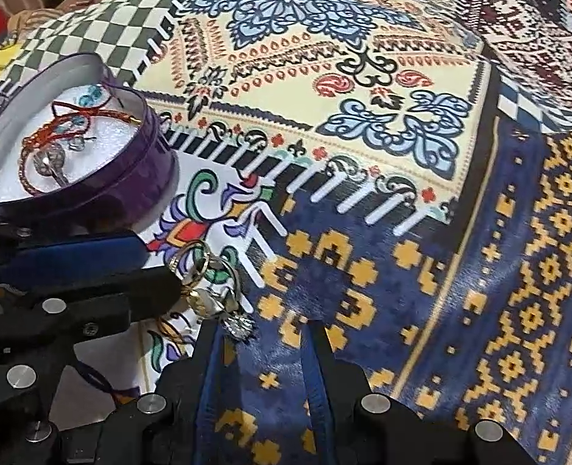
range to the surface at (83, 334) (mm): 91
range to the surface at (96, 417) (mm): 105
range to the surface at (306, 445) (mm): 101
